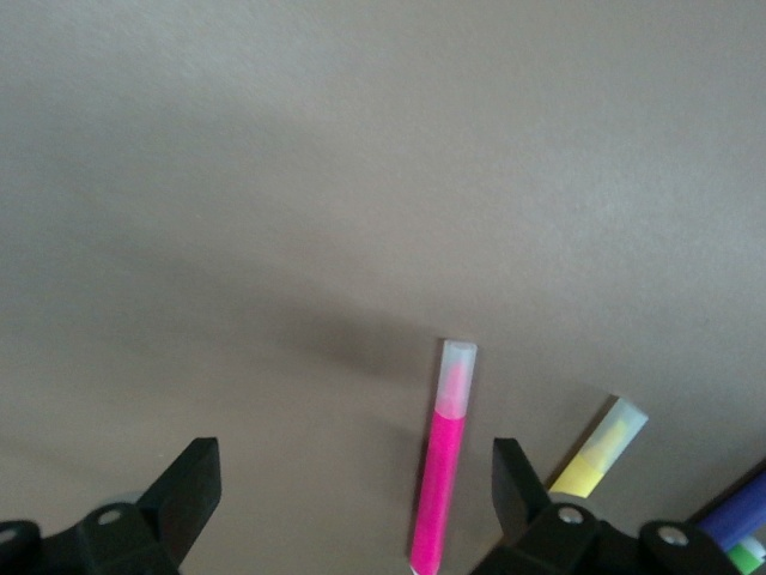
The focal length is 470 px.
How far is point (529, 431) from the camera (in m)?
0.24
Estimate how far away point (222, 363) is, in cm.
23.5
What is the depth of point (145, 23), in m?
0.20
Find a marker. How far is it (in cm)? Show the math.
Pixel: (441, 480)
Opposite edges: (426, 456), (457, 461)
Size in the image = √((457 - 426)² + (461 - 456)²) = 31 px
True size ≈ 1.6 cm
Depth = focal length × true size / size in the image = 470 × 1.6 / 31 = 24.3 cm
